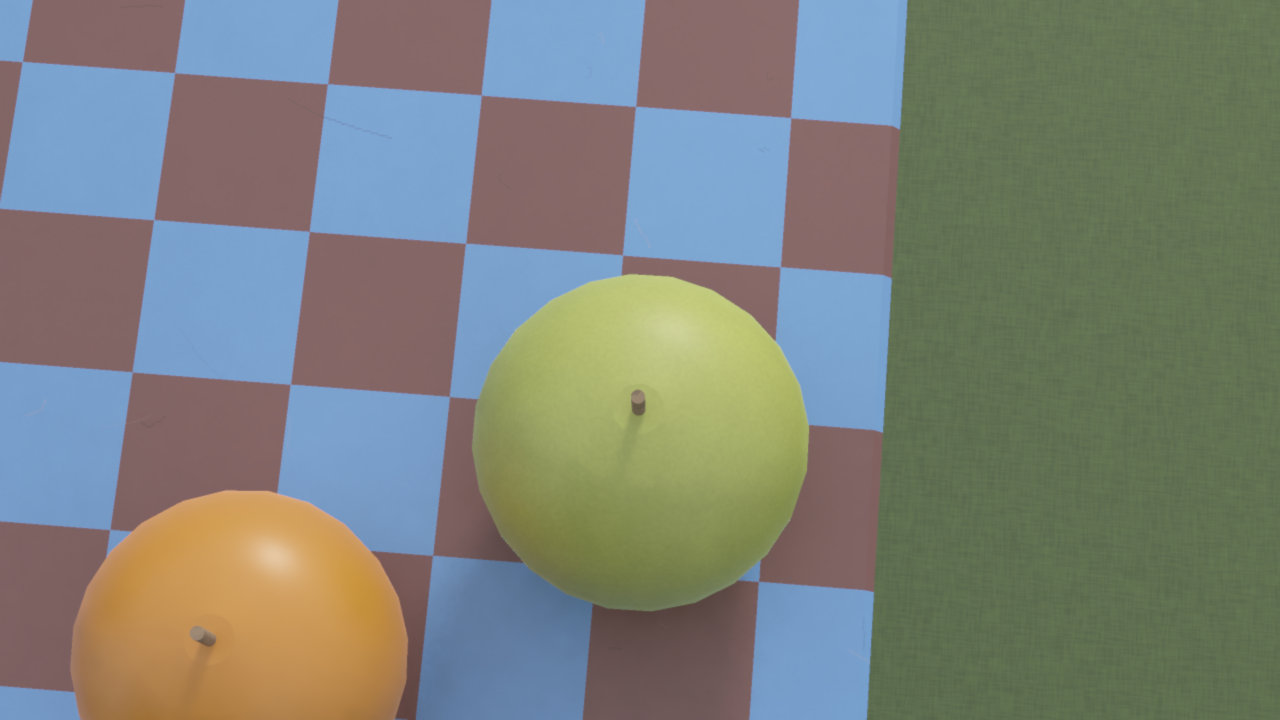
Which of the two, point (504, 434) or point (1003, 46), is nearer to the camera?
point (504, 434)

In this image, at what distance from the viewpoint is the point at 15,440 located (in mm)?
442

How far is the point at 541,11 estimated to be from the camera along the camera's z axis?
463 mm

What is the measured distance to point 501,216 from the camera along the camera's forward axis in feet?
1.484

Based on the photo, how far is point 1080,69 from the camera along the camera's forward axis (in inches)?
54.51

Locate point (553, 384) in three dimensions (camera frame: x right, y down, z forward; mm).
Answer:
(-16, 4, 386)

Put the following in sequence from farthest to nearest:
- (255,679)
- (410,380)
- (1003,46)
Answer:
1. (1003,46)
2. (410,380)
3. (255,679)

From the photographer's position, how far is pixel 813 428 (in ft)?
1.445

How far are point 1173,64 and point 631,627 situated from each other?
104.4 cm

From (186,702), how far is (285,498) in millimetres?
46

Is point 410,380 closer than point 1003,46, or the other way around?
point 410,380

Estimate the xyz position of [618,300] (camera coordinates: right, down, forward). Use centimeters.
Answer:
(-0.4, -1.1, 39.4)

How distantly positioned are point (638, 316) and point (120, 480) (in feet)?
0.402

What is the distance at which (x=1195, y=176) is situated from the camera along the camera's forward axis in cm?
136.6

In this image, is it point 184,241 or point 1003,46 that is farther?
point 1003,46

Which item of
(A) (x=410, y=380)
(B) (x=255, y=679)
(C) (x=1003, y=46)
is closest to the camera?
(B) (x=255, y=679)

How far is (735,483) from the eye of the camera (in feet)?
1.260

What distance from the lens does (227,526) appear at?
0.386 m

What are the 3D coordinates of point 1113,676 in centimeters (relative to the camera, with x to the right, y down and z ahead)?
(28.7, 19.2, 129.2)

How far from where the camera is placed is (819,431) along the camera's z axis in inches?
17.34

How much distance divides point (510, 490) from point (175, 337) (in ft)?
0.319

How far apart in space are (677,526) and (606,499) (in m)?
0.014

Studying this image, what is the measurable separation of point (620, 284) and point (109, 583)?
0.355ft
